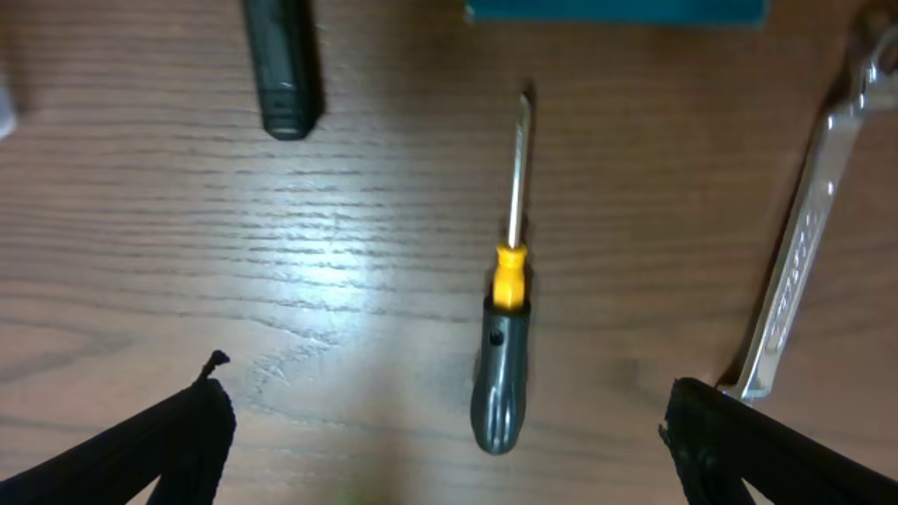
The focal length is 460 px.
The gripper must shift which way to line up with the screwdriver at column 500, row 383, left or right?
right
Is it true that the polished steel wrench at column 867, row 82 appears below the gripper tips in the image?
no
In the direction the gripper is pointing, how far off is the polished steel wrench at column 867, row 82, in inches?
2.6 in
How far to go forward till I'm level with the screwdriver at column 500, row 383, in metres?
0.068 m
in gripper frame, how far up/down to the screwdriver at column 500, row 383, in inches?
down by 1.9 in
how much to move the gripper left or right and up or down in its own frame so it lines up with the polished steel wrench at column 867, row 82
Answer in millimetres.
right by 121 mm; up by 61 mm
